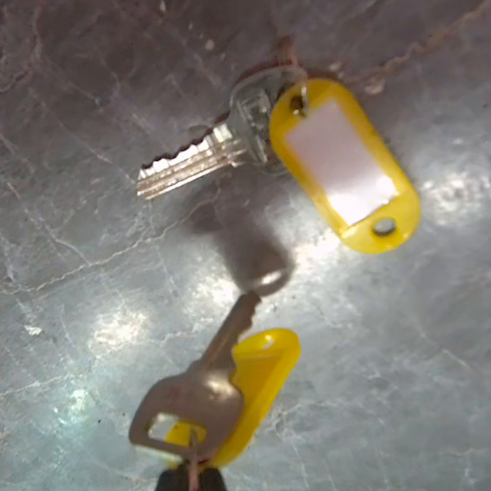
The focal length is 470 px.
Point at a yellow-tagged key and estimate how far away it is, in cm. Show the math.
Position in the image: (330, 146)
Endpoints: (289, 88), (398, 245)
Size in the image = sqrt((398 - 289)**2 + (245 - 88)**2) = 191 px
Physical size ~ 4.9 cm
Distance = focal length * physical size / size in the image = 470 * 4.9 / 191 = 12.1 cm
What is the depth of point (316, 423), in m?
0.159
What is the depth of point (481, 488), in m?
0.158
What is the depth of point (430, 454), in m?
0.156
